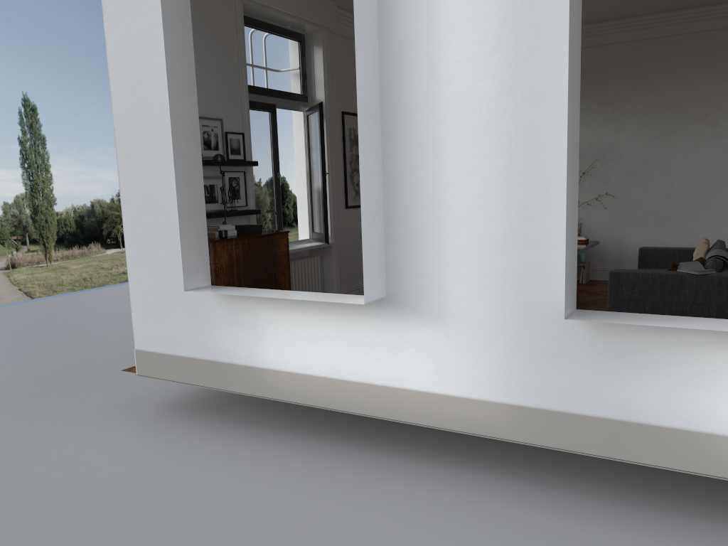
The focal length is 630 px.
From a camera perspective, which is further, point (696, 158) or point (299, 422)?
point (696, 158)

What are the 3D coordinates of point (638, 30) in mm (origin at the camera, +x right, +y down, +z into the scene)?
(4086, -3825, 9398)

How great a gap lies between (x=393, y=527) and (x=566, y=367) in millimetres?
1429

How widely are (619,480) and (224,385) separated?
123 inches

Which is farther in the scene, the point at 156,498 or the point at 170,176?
the point at 170,176

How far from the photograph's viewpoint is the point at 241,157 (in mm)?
6872

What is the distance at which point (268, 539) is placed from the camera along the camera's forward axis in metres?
3.73

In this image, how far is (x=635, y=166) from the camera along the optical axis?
31.9ft

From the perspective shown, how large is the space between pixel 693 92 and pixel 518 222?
277 inches

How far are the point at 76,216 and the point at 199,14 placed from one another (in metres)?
3.98

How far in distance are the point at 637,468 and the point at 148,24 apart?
16.6 ft

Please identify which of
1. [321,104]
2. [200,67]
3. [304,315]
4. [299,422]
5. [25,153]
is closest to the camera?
[304,315]

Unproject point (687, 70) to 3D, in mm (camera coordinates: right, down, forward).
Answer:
(4716, -3146, 9180)

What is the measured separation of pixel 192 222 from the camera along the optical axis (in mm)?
4974

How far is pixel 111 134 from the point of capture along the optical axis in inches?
369

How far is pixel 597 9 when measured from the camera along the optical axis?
8939 mm

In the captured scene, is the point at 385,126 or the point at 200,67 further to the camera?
the point at 200,67

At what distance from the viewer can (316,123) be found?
7.93 m

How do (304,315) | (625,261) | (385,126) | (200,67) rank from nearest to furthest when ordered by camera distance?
1. (385,126)
2. (304,315)
3. (200,67)
4. (625,261)

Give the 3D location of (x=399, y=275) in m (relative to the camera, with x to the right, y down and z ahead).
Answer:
(0.24, -0.08, 4.29)

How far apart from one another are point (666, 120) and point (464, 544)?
806cm

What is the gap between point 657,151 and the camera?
9.54 meters

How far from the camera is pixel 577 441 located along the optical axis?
3.85 metres
